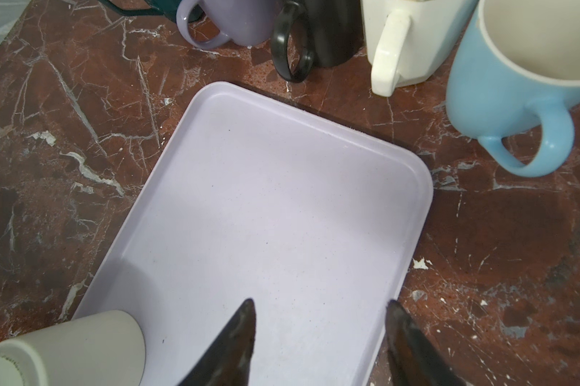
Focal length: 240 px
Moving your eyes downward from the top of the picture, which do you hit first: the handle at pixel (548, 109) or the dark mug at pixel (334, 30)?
The dark mug.
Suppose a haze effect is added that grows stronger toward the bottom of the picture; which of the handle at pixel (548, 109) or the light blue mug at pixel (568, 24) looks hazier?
The handle.
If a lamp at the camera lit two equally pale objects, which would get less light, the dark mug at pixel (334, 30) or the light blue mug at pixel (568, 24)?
The dark mug.
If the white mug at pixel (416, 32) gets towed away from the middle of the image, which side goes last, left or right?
Left.
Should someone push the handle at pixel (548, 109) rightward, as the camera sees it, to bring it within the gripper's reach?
No.
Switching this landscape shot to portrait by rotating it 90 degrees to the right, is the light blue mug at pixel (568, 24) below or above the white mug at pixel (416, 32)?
Below.
